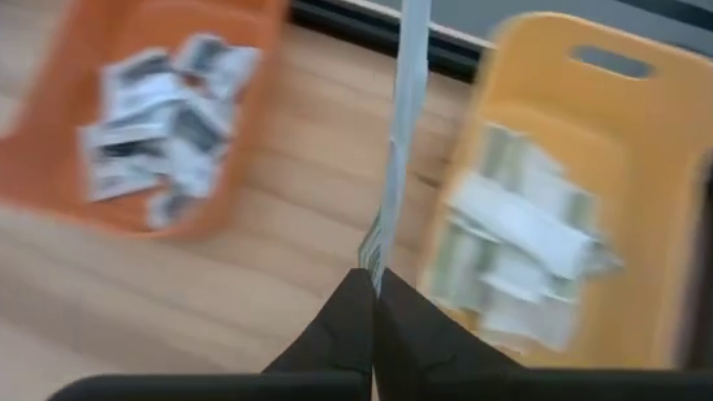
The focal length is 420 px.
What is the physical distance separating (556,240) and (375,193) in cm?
12.0

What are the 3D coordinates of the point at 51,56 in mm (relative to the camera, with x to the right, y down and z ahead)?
(-191, -90, 252)

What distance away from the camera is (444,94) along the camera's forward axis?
1.035 ft

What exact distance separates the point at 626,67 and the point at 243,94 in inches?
9.74

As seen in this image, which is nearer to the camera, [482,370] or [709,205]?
[482,370]

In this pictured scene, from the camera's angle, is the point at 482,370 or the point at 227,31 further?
the point at 227,31

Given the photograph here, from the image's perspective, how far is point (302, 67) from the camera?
31.5 centimetres

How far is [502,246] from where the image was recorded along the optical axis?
0.893 feet

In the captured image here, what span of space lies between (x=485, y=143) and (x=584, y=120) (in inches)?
2.77

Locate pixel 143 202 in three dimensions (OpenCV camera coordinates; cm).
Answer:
(-14.6, 0.1, 27.9)

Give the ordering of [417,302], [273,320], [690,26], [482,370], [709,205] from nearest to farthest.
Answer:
[482,370], [417,302], [273,320], [709,205], [690,26]

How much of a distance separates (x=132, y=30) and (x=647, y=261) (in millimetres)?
382

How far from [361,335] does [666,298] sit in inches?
9.61

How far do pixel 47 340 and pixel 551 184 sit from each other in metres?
0.35

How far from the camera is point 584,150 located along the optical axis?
0.31 meters

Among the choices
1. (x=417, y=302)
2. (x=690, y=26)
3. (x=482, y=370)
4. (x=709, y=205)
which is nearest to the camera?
(x=482, y=370)

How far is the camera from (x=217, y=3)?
1.024 feet

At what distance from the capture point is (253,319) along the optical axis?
26.7 cm

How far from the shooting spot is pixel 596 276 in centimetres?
28.0

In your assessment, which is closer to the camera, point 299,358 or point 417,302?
point 299,358

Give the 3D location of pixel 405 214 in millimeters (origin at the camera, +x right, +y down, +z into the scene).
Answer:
(33, 10, 291)

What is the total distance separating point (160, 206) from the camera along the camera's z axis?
0.27 m

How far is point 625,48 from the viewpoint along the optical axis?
25.1 cm
